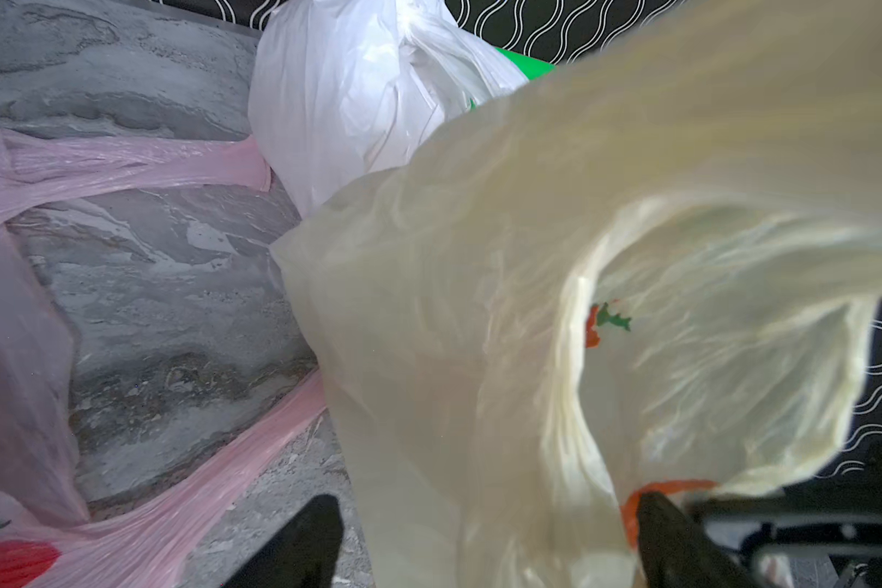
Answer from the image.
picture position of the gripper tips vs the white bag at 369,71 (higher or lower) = lower
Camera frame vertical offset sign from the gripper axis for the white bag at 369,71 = up
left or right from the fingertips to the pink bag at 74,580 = left
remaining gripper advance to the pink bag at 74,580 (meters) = 0.047
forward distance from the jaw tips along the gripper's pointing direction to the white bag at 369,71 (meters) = 0.177
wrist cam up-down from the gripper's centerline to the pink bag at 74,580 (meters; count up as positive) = -0.113
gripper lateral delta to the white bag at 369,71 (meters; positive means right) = -0.070
